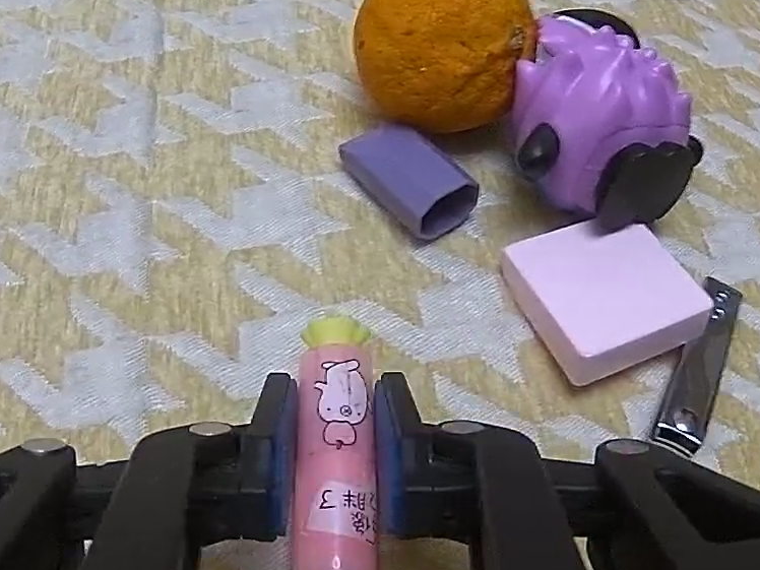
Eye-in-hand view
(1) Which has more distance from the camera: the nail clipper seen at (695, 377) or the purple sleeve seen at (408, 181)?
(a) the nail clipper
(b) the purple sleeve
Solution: b
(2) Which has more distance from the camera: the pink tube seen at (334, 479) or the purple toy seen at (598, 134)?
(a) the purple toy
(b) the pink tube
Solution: a
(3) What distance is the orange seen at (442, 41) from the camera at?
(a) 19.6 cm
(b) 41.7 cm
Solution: a
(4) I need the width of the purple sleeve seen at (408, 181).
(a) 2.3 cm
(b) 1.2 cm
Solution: a
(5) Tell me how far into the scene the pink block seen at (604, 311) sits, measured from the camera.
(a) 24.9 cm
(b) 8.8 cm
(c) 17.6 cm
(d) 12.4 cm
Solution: c
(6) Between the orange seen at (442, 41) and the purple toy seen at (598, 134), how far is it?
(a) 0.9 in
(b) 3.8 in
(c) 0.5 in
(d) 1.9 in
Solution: d
